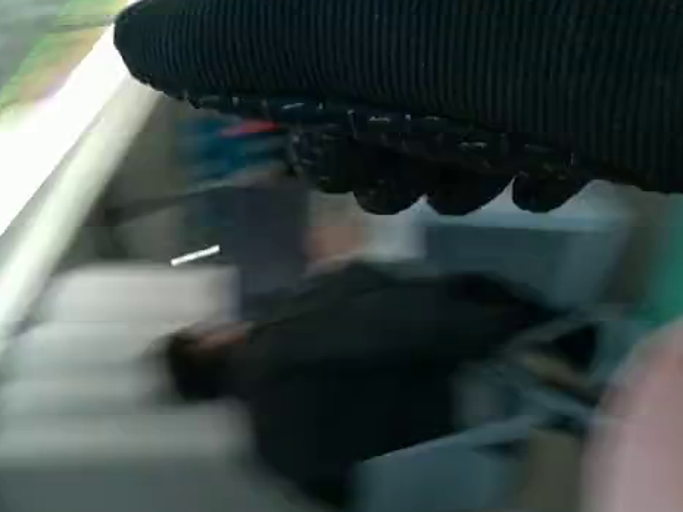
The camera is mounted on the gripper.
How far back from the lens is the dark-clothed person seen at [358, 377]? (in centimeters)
Around 88.4 cm.
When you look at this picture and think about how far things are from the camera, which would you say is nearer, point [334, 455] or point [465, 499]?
Point [334, 455].
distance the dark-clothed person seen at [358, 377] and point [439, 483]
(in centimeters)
Around 28.4 cm.
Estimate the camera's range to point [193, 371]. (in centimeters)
Around 115.8 cm.
